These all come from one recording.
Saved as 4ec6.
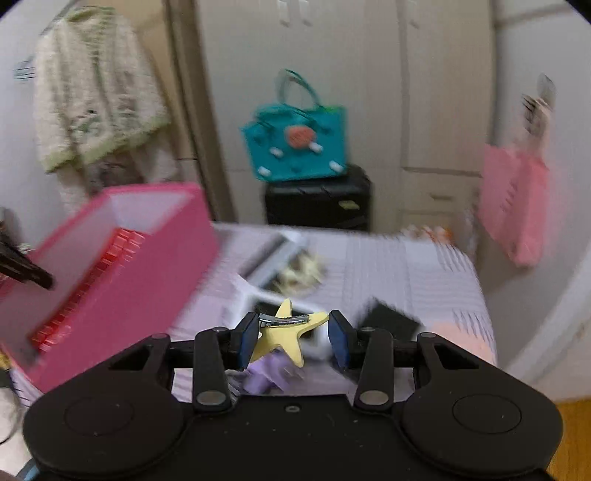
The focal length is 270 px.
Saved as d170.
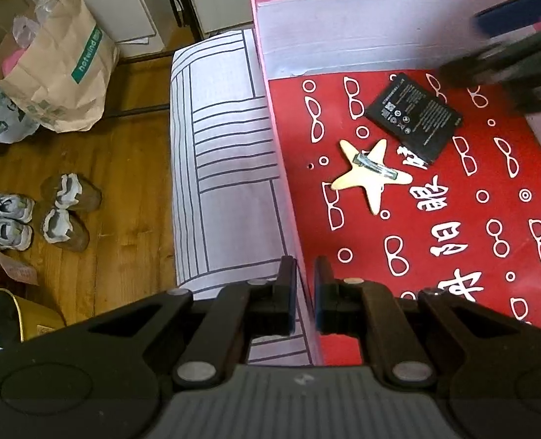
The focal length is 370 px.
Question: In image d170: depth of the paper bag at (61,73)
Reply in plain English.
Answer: Around 727 millimeters.

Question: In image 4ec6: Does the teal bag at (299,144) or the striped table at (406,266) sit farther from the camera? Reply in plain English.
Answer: The teal bag lies farther out.

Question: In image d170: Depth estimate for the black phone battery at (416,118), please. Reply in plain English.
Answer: Looks like 243 millimeters.

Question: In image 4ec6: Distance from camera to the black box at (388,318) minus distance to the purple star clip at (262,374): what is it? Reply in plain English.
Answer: It's 36 millimeters deeper.

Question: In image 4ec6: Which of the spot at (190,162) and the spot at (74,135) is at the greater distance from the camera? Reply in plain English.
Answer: I think the spot at (190,162).

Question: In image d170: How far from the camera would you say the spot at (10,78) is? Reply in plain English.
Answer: 634 millimeters, roughly.

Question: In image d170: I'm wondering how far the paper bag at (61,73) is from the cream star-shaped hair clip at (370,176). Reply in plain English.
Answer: Around 812 millimeters, point to point.

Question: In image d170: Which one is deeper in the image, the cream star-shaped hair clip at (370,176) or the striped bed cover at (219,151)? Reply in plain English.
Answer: The striped bed cover is the more distant one.

